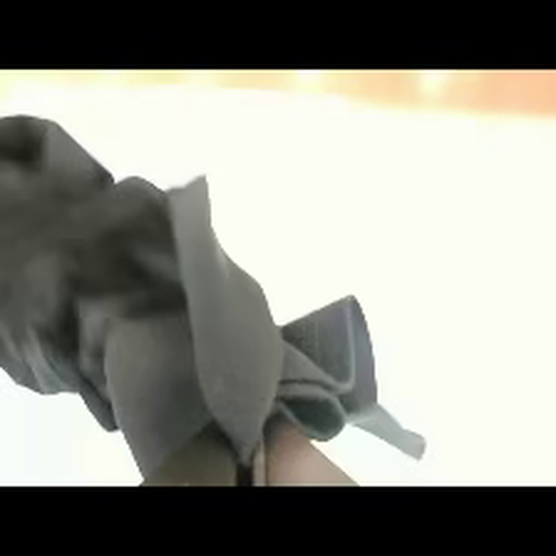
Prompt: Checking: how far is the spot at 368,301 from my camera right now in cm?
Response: around 56 cm

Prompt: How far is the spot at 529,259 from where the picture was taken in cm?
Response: around 51 cm

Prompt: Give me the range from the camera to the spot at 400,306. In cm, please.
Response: around 55 cm

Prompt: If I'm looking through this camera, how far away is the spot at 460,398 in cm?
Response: around 51 cm

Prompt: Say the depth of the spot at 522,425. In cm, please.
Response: around 48 cm

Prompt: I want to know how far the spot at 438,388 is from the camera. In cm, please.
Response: around 52 cm

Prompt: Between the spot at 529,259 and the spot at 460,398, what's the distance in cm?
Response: around 14 cm

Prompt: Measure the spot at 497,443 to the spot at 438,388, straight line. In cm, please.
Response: around 7 cm

